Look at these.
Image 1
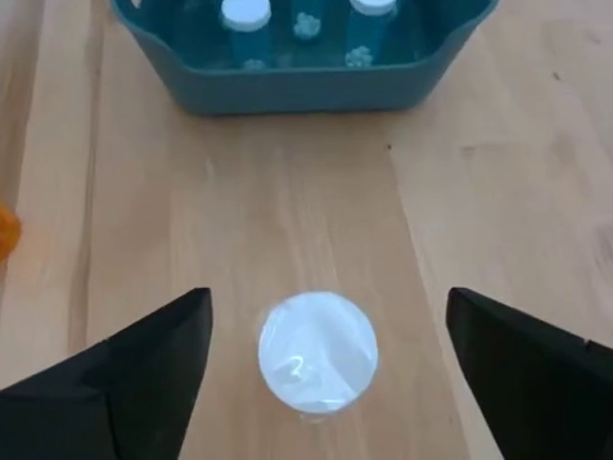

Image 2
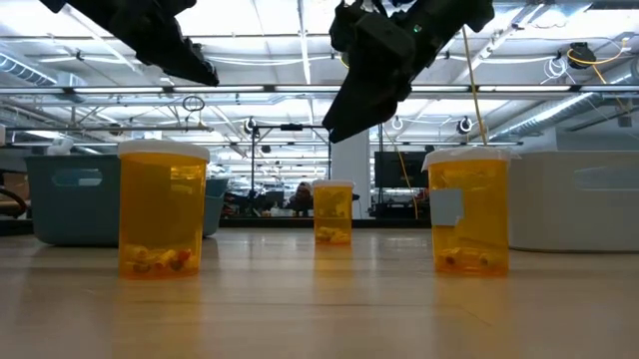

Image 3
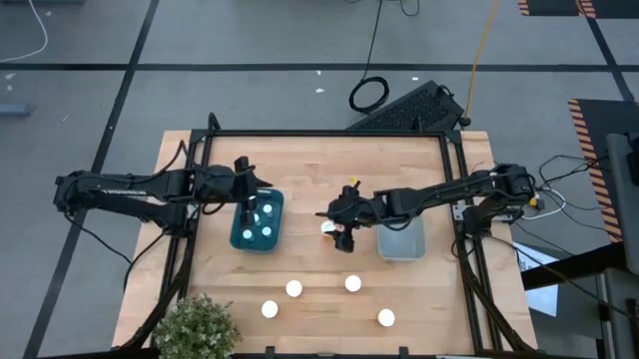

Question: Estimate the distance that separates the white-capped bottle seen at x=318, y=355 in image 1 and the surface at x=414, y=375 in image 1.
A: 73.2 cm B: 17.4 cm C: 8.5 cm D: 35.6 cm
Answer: C

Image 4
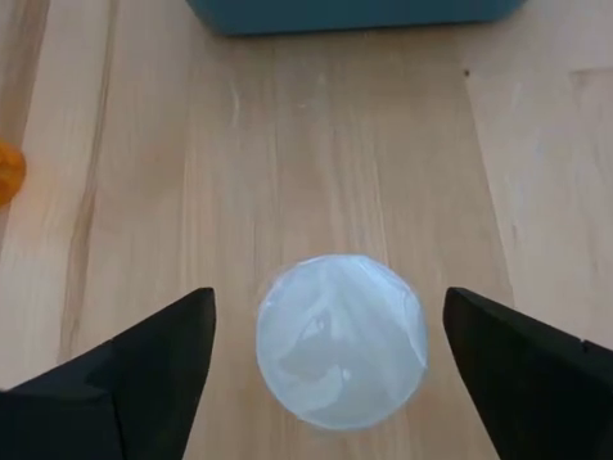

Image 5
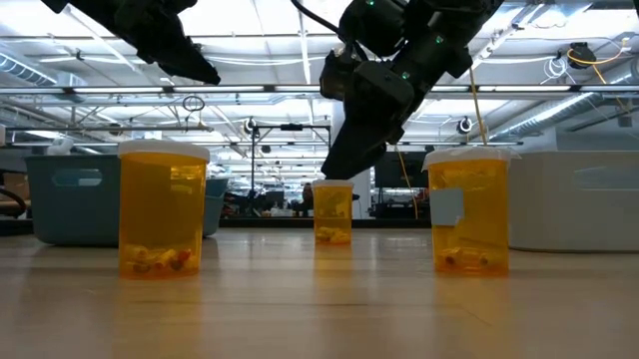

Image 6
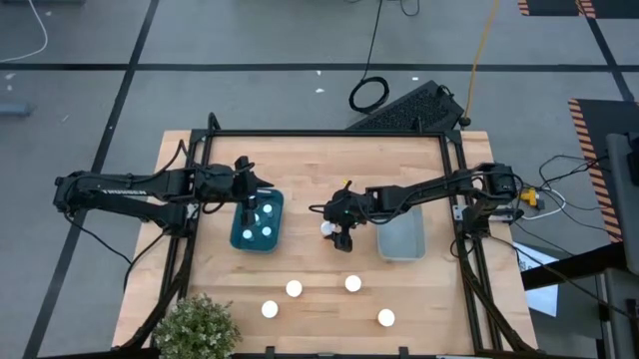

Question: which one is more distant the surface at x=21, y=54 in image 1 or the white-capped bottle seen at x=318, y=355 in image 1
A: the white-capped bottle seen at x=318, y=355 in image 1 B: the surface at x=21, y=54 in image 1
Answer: B

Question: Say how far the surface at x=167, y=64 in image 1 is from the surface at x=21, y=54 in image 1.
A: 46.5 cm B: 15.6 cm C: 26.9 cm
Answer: B

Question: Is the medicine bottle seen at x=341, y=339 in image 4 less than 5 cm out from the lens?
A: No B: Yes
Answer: A

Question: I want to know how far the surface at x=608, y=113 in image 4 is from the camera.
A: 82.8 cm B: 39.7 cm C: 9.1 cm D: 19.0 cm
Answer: D

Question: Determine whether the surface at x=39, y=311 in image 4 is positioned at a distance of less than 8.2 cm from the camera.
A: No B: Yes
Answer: A

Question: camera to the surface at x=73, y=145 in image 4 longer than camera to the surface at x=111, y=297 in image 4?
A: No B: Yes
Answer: B

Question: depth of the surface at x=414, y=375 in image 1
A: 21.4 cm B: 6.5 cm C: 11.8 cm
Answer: A

